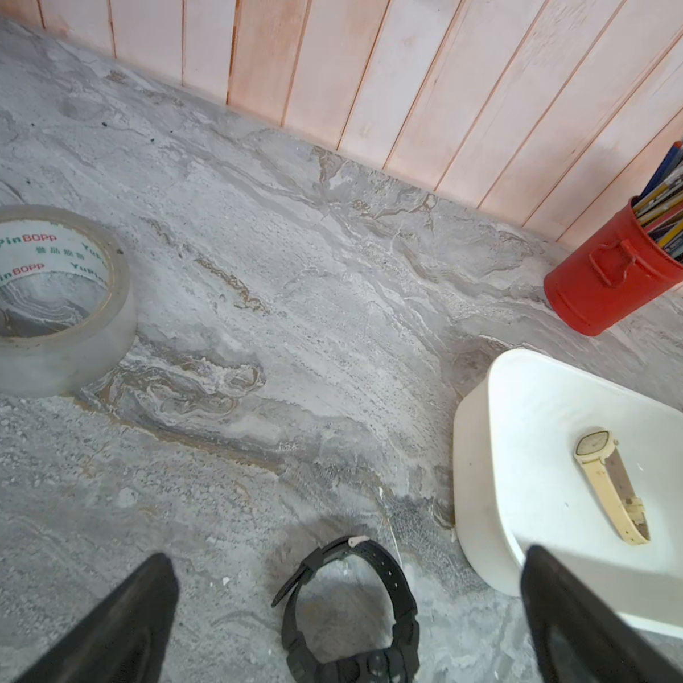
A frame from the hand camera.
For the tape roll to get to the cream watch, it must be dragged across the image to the right.
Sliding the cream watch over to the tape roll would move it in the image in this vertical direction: up.
